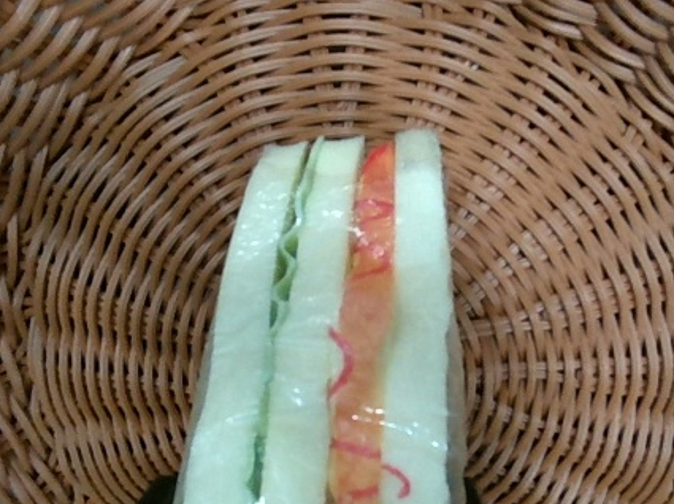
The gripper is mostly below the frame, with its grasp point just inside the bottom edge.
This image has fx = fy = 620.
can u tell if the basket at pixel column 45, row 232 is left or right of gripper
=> left
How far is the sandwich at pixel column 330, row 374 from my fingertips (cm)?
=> 5.9
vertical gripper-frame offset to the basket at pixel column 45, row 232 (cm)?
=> 6.9 up
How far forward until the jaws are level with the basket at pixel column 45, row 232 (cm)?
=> 4.0
